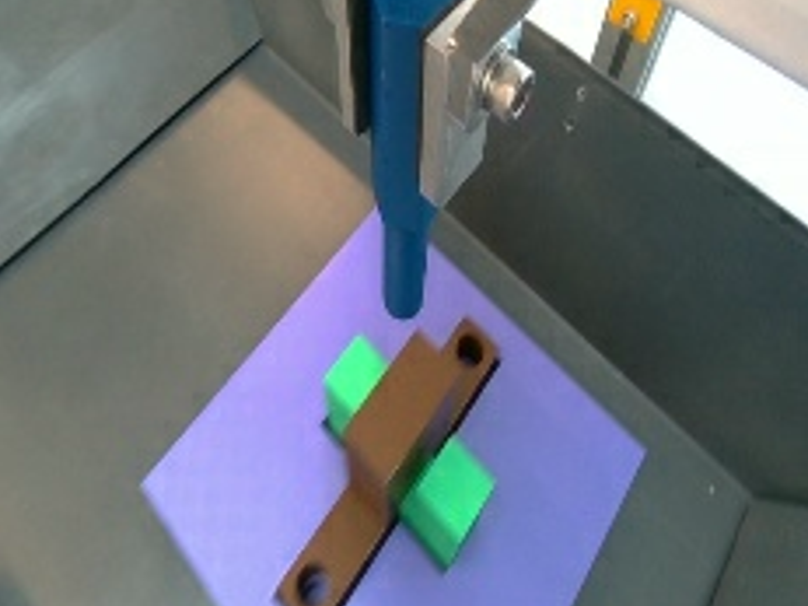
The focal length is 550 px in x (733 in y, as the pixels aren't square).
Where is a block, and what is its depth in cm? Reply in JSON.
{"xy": [445, 502], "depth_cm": 28.4}
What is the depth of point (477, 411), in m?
0.361
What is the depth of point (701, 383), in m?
0.389
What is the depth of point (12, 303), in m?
0.453
